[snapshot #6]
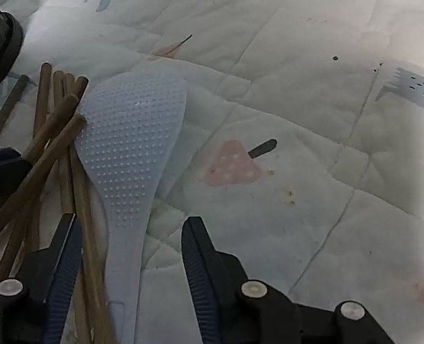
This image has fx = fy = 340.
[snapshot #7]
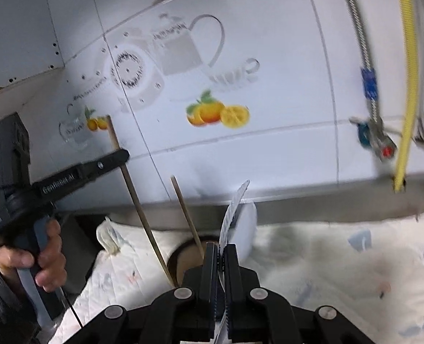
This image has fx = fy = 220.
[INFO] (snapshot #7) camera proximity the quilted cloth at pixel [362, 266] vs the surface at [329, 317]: The surface at [329, 317].
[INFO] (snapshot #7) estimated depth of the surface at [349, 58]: 24.4 centimetres.
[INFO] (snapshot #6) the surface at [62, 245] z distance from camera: 9.6 centimetres.
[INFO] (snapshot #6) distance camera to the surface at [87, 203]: 16.6 centimetres.
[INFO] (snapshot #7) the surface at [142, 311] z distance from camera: 6.8 centimetres.
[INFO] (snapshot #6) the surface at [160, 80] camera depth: 18.2 centimetres.
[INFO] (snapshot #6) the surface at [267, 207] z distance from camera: 15.1 centimetres.
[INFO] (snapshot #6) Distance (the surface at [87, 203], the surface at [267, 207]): 9.1 centimetres.
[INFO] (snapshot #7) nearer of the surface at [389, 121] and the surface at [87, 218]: The surface at [389, 121].
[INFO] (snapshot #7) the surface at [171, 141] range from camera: 38.8 centimetres.
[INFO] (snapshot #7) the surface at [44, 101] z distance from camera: 40.5 centimetres.
